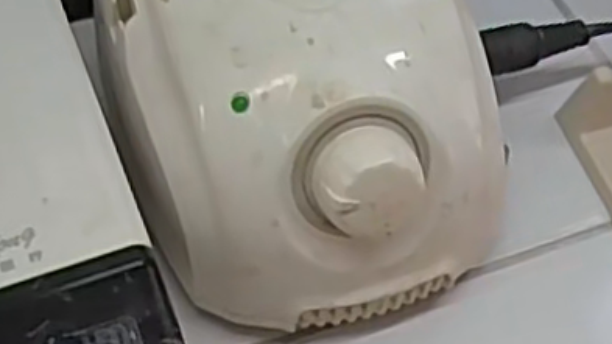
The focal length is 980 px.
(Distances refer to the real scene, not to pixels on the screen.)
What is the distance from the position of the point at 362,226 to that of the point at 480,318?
6.9 centimetres

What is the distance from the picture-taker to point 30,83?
0.257 metres

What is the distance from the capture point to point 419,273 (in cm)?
27.2

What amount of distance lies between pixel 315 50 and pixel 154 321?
8.1 cm

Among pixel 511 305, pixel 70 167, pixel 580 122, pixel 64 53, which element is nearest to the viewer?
pixel 70 167

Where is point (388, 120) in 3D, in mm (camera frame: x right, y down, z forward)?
(22, -13, 254)

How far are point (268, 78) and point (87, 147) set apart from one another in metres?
0.049

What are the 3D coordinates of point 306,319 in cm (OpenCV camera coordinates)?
(0.0, 4.2, 27.5)

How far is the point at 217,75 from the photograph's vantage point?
10.08 inches

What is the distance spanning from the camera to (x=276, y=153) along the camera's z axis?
252 millimetres

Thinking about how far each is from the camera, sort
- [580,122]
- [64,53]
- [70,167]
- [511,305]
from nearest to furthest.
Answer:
[70,167], [64,53], [511,305], [580,122]

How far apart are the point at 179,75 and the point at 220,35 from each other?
15mm

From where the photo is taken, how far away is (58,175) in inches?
9.40

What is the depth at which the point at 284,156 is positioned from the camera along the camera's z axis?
252 mm

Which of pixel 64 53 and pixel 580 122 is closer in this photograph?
pixel 64 53

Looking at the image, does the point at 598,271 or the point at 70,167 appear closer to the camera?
the point at 70,167

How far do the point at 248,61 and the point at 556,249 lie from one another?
12.1 cm

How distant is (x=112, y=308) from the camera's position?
223 mm

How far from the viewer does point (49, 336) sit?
0.219m

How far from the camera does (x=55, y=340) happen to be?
0.220 meters

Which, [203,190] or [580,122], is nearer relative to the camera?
[203,190]

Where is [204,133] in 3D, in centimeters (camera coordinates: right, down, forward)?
(-2.6, -1.0, 25.7)

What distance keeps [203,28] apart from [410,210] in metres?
0.073
